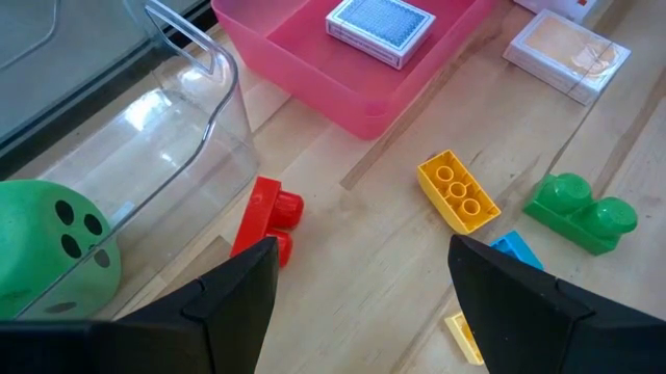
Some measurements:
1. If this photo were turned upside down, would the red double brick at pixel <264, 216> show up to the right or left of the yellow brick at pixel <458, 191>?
right
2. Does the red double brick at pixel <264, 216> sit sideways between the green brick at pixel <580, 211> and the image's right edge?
no
